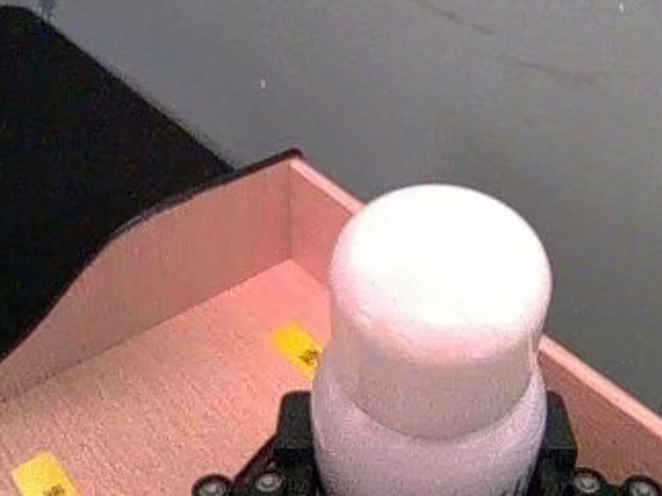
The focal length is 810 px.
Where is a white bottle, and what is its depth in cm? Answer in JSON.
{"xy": [426, 398], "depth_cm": 11.8}
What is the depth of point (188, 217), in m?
0.318
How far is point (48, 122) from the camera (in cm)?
61.6
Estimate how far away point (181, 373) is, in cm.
31.3
